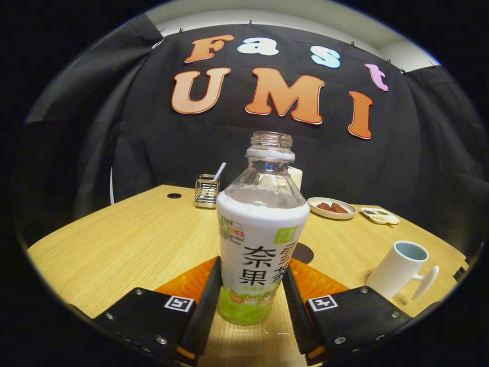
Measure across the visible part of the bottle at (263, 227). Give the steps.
True size ≈ 4.9 cm
Edges: (219, 228), (303, 227)
Size in the image = √((303 − 219)² + (228 − 227)²) = 84 px
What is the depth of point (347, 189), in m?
0.743
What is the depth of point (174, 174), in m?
0.727
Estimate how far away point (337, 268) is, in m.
0.254
